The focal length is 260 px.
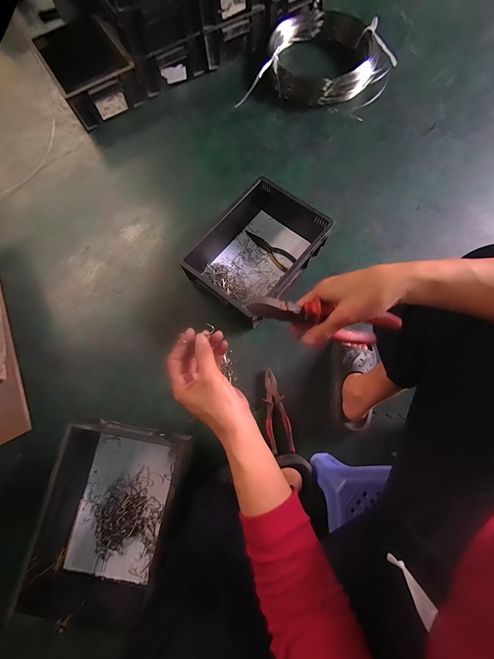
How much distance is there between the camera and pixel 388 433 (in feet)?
2.027

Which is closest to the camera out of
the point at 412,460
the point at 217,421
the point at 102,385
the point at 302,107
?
the point at 217,421

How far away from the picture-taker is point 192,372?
32.2 cm

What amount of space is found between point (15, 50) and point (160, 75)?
2.745ft

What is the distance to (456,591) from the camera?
21.1 cm

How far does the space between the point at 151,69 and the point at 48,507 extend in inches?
51.36

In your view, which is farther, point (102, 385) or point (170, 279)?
point (170, 279)

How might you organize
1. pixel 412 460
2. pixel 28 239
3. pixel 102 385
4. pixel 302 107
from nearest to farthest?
pixel 412 460 → pixel 102 385 → pixel 28 239 → pixel 302 107

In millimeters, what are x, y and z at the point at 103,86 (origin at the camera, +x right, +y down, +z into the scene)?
(-466, -793, 877)

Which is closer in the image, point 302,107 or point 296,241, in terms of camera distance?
point 296,241

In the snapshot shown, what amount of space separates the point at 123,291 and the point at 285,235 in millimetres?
503

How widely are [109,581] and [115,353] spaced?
49.5 cm

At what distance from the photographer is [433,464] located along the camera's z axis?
1.855ft

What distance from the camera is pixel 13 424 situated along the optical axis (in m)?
0.706

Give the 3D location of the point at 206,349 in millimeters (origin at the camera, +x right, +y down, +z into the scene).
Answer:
(-47, 23, 304)

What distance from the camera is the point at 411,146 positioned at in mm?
847

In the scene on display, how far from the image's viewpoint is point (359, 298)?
0.254m

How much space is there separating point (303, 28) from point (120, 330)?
1.265 meters

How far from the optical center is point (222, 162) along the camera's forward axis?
0.892 m

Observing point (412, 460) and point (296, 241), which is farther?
point (296, 241)

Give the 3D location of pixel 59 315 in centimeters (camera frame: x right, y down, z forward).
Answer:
(-52.5, -3.9, 75.1)

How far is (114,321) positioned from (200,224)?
0.386 metres

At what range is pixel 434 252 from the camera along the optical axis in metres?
0.747
